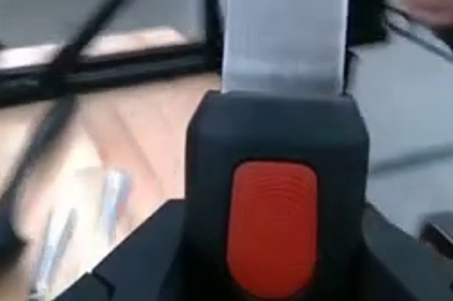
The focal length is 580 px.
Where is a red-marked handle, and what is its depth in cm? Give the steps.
Position in the image: (273, 223)
Endpoints: (228, 231), (317, 231)
Size in the image = 317 - 228 = 89 px
Real size ≈ 1.3 cm
Depth = focal length · real size / size in the image = 580 · 1.3 / 89 = 8.5 cm
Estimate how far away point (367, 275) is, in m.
0.080
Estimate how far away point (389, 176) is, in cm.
214.5
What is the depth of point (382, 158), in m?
2.244
